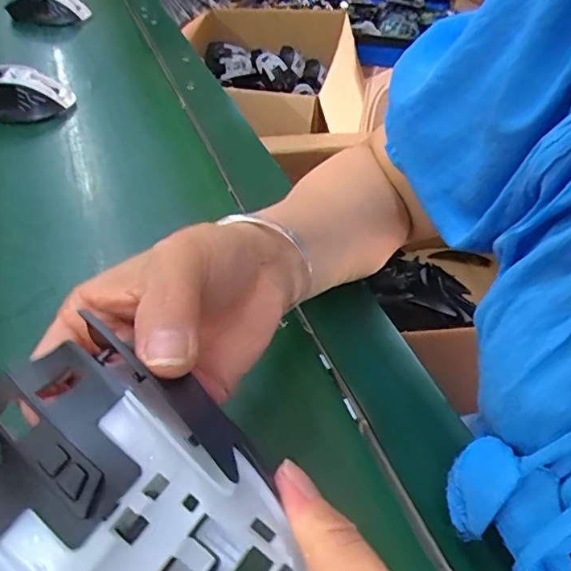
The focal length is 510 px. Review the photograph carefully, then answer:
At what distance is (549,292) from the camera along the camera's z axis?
199 mm

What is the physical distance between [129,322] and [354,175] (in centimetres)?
20.9

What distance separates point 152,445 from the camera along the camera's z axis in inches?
5.55

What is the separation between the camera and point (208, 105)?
604 millimetres

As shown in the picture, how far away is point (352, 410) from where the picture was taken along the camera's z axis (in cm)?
28.6

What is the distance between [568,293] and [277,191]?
0.58 metres

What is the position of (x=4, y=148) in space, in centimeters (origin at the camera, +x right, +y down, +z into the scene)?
(-26.7, -13.0, 48.6)

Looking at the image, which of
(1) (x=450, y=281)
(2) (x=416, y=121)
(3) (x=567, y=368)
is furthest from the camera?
(1) (x=450, y=281)

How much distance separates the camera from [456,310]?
2.528ft

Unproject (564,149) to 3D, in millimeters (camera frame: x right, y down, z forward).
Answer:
(103, -50, 193)

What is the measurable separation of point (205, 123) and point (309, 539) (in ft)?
1.73

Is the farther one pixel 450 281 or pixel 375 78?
pixel 375 78

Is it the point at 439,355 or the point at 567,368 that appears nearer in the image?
the point at 567,368

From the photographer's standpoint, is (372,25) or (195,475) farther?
(372,25)

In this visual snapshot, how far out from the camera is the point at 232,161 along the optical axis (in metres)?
0.65

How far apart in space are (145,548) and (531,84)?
0.22 m

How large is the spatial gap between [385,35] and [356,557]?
1.47 m

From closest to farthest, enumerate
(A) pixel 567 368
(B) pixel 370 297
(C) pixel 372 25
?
(A) pixel 567 368 < (B) pixel 370 297 < (C) pixel 372 25

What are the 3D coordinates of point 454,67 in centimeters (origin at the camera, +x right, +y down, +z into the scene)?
(8.6, -11.0, 26.7)

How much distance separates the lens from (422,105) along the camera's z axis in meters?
0.28

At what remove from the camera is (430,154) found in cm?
29.1

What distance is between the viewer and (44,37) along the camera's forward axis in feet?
2.49

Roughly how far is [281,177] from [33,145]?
0.34 m
